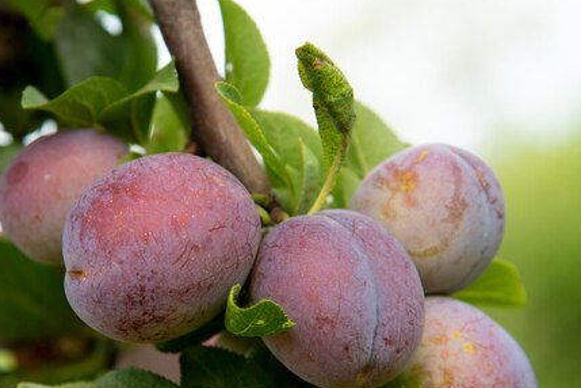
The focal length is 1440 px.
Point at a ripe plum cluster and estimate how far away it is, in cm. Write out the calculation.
Position in the image: (301, 265)
Endpoints: (0, 183), (528, 362)
Apparent size = √((528 - 0)² + (362 - 183)²) = 558 px
Physical size ≈ 13.1 cm
Distance = focal length · physical size / apparent size = 1440 · 13.1 / 558 = 33.8 cm
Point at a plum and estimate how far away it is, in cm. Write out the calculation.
Position in the image: (159, 247)
Endpoints: (73, 309), (241, 185)
Apparent size = √((241 - 73)² + (309 - 185)²) = 209 px
Physical size ≈ 4.7 cm
Distance = focal length · physical size / apparent size = 1440 · 4.7 / 209 = 32.4 cm
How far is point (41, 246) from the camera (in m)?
0.378
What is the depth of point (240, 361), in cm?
35.6
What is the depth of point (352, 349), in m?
0.329
